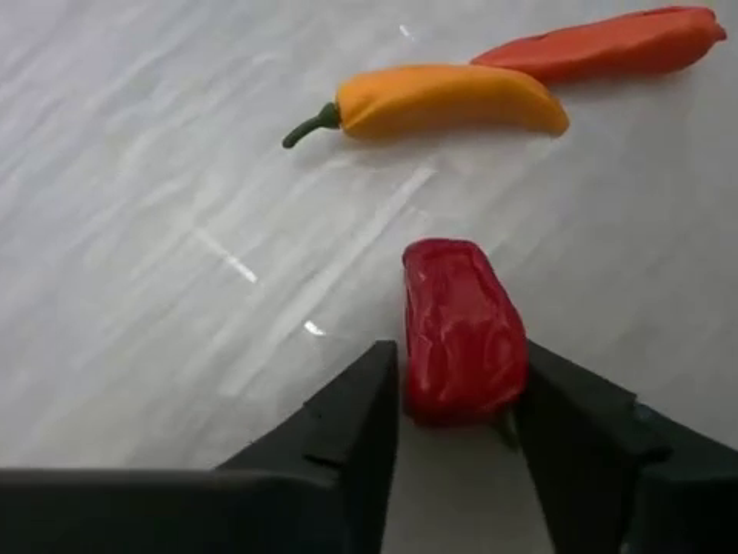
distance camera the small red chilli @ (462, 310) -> 88 mm
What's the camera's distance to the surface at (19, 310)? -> 111 mm
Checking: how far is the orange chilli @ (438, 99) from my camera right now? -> 106 mm
